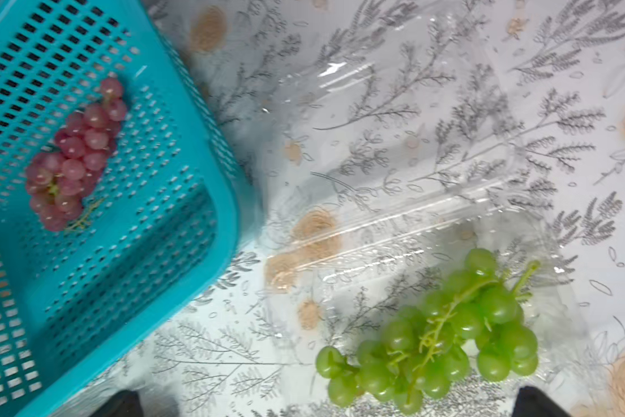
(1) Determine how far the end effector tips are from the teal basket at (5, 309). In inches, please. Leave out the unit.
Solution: 17.2
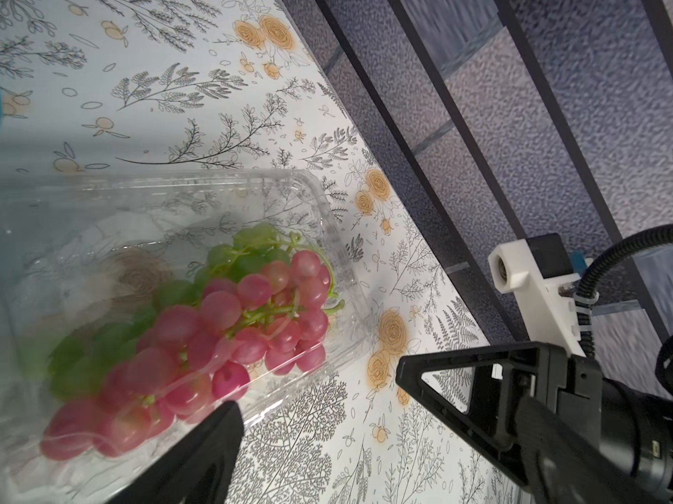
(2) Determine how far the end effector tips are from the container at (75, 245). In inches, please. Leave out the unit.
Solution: 7.5
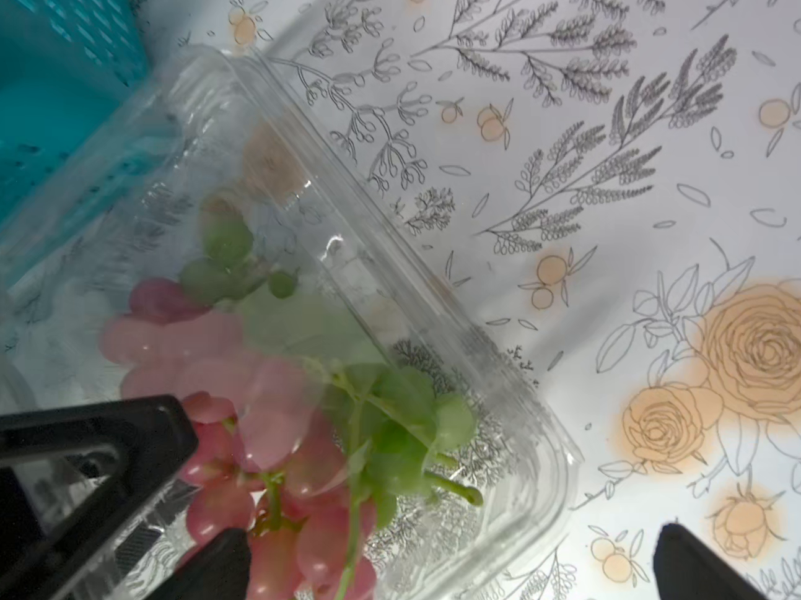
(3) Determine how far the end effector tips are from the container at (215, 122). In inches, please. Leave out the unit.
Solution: 8.7
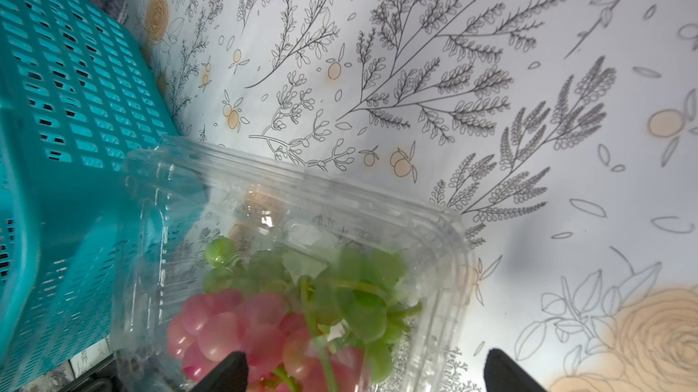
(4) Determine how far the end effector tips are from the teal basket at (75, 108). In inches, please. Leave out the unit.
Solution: 8.5
